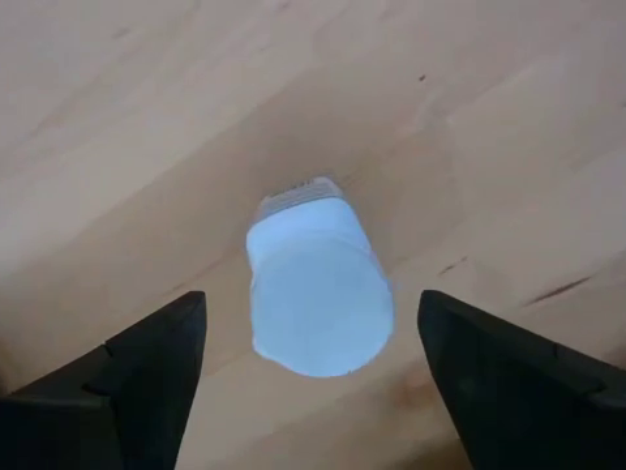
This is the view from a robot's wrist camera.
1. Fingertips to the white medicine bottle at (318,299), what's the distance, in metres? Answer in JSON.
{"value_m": 0.005}
